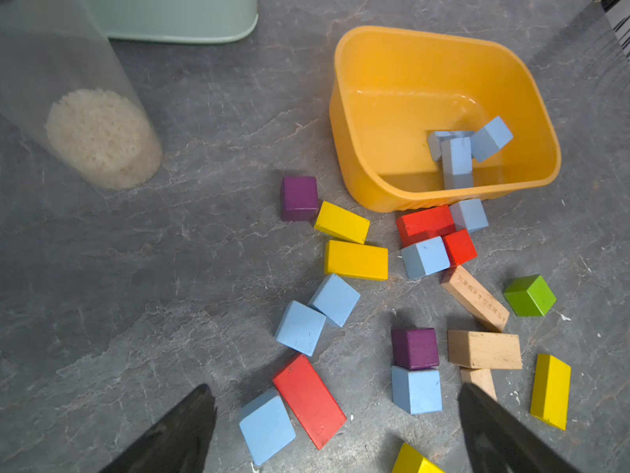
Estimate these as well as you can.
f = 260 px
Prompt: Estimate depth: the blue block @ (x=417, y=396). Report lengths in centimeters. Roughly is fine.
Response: 21cm.

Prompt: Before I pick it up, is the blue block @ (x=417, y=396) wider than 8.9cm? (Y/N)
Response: N.

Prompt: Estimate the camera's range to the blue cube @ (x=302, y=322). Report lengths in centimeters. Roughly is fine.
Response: 20cm.

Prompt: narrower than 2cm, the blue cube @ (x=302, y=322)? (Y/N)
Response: N.

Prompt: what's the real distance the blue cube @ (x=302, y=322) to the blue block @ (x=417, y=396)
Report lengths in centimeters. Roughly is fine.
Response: 11cm.

